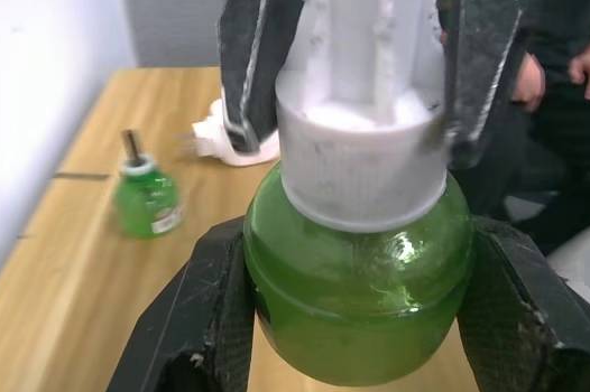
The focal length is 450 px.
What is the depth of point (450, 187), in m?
0.070
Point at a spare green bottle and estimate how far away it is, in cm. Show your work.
Position in the image: (146, 197)
Endpoints: (128, 129), (155, 236)
Apparent span = sqrt((155 - 128)**2 + (236 - 129)**2) = 110 px
True span ~ 8.0 cm
Distance from the camera = focal length * true span / apparent span = 450 * 8.0 / 110 = 32.7 cm
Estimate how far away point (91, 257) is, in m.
0.313
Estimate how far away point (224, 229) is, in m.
0.080
